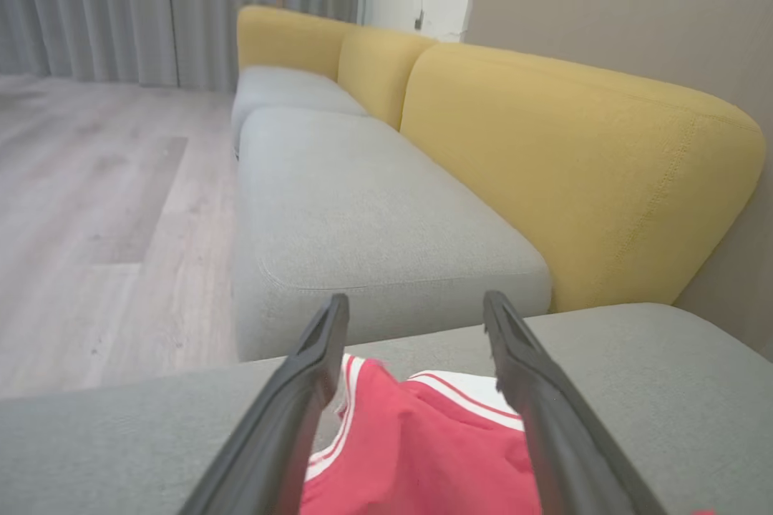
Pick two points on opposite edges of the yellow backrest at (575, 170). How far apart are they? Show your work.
Actual size: about 44.6 cm
Opposite edges: (553, 277), (597, 69)
Size in pixels = sqrt((597 - 553)^2 + (277 - 69)^2) = 213 px
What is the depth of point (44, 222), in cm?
102.6
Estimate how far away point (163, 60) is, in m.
2.673
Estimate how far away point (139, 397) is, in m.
0.281
